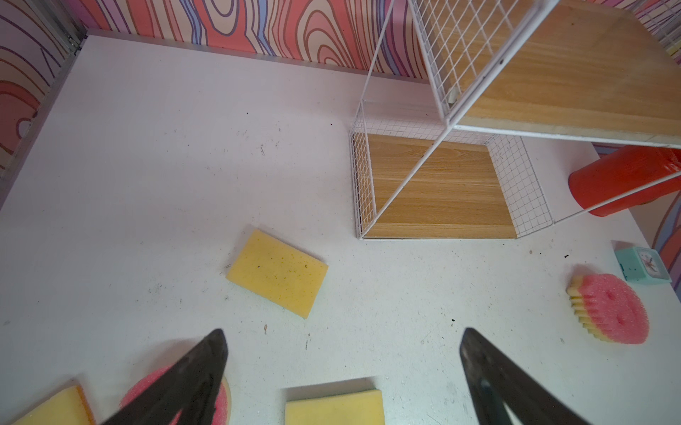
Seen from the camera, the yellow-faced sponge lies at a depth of 31.4 cm.
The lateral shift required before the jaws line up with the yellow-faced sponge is 8.3 cm left.
